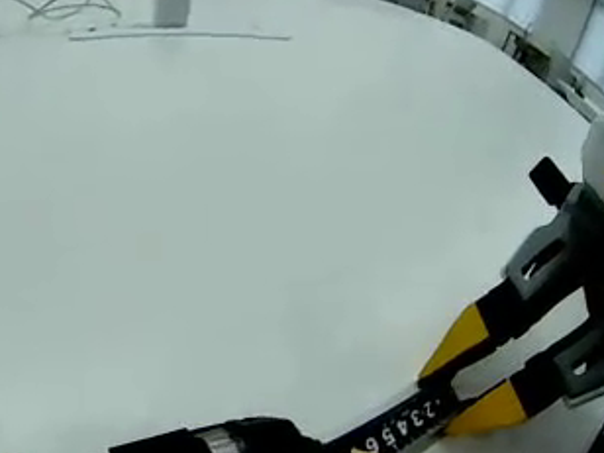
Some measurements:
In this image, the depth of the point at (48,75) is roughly 0.32 m.
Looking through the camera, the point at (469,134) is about 0.52 m away.
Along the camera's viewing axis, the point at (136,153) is 0.27 m out.
